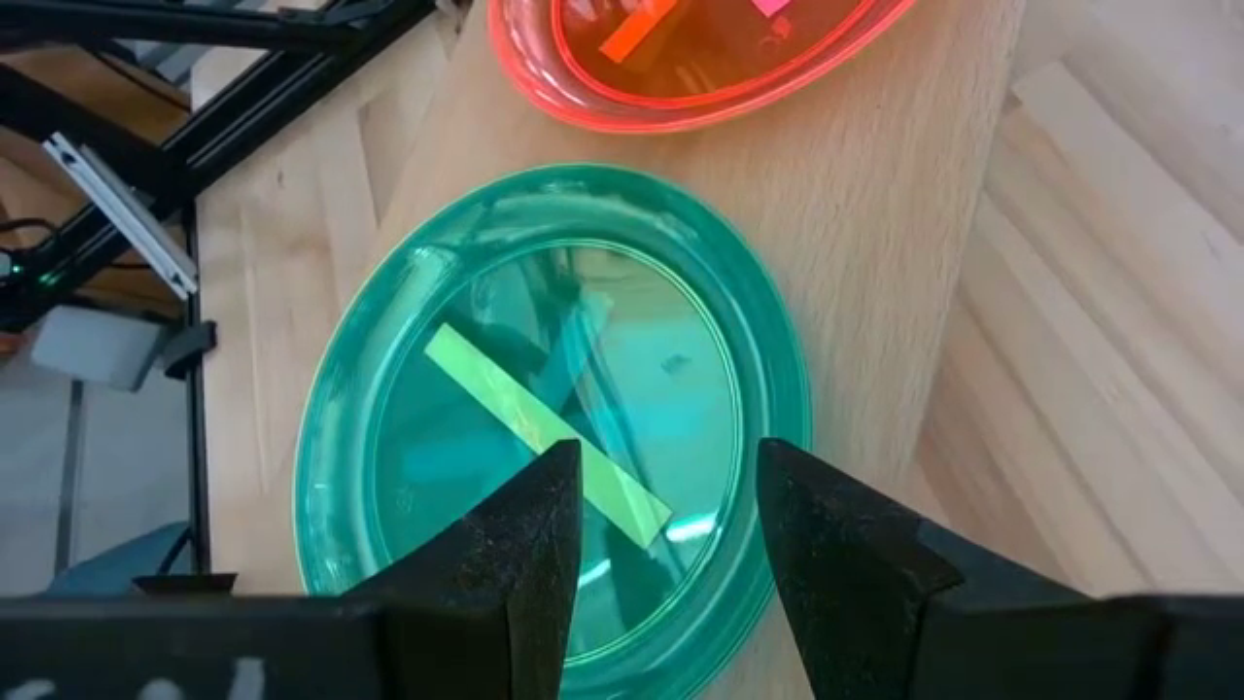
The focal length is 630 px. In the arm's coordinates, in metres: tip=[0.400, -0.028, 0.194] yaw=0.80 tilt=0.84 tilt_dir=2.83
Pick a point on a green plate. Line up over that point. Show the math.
Green plate: pixel (428, 457)
Going straight down, the gripper lands at: (748, 497)
Error right in the image ≈ -0.098 m
Error up in the image ≈ 0.018 m
Image right, in the arm's axes = (cos(yaw), sin(yaw)) = (cos(0.80), sin(0.80)) = (0.697, 0.717)
Image up, in the arm's axes = (-sin(yaw), cos(yaw)) = (-0.717, 0.697)
Move = error right × image right + error up × image up = -0.098 × (0.697, 0.717) + 0.018 × (-0.717, 0.697) = (-0.081, -0.058) m
Target = tip + move = (0.400, -0.028) + (-0.081, -0.058) = (0.319, -0.086) m
Distance to move = √((-0.081)² + (-0.058)²) = 0.100 m
Already lined up (within 0.02 m)? 0.100 ≥ 0.02, so no
